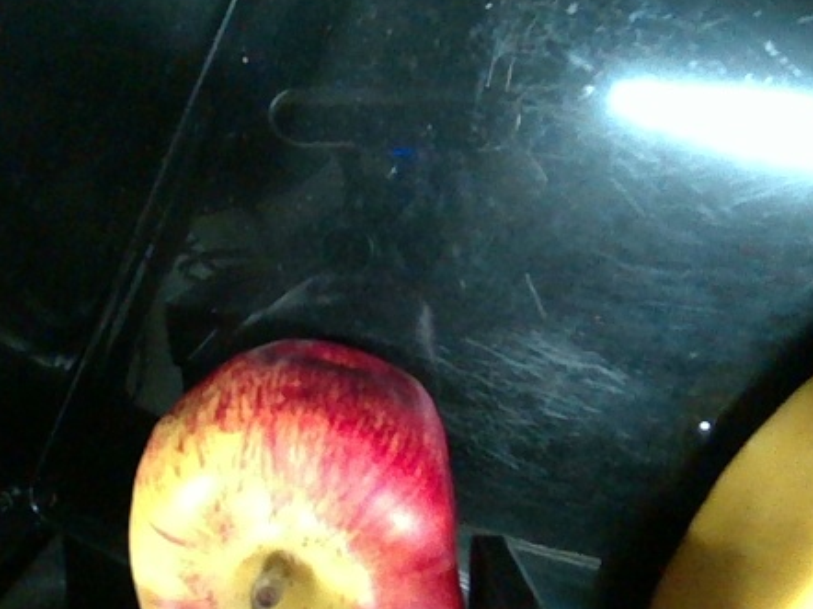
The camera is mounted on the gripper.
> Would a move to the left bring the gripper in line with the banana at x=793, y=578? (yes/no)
no
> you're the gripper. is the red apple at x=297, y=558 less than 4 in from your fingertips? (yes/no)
yes
